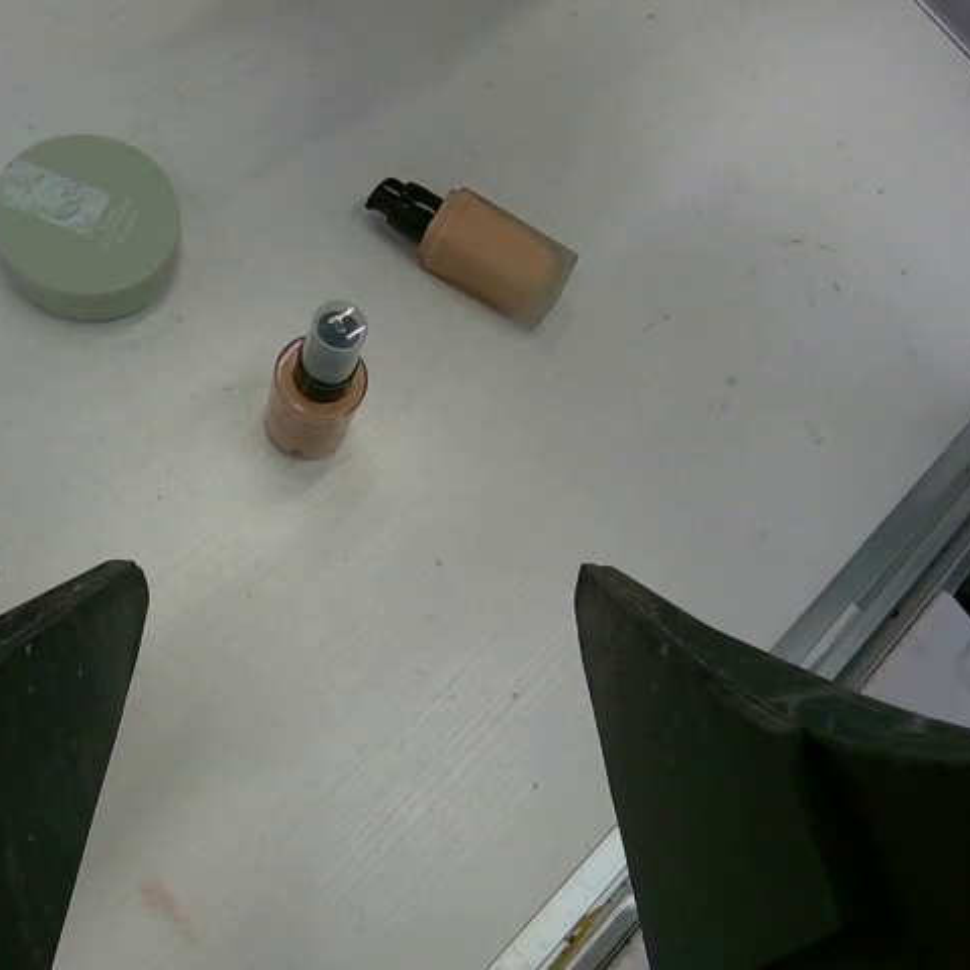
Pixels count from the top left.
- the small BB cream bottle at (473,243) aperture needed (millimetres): 40
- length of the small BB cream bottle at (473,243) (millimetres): 100
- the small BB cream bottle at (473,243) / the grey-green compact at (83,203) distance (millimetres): 171
